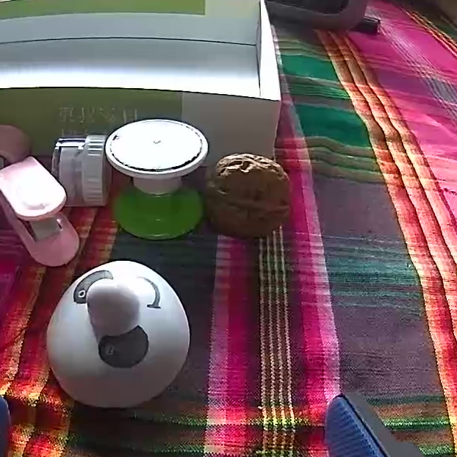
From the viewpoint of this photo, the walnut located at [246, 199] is 14.5 cm away.
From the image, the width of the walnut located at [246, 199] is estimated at 2.9 cm.
